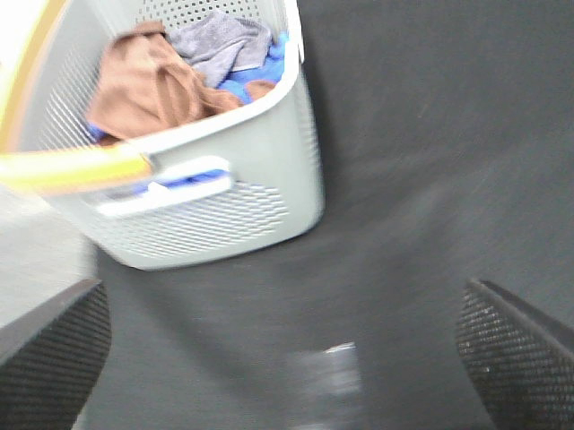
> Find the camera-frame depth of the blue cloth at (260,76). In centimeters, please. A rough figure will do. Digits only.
55
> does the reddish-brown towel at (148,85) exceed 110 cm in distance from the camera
no
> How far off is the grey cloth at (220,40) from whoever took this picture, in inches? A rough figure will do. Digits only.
23
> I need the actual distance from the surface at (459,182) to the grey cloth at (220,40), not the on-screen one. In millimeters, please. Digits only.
354
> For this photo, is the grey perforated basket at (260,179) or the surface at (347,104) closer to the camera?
grey perforated basket at (260,179)
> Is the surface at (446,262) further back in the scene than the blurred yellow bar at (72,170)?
yes
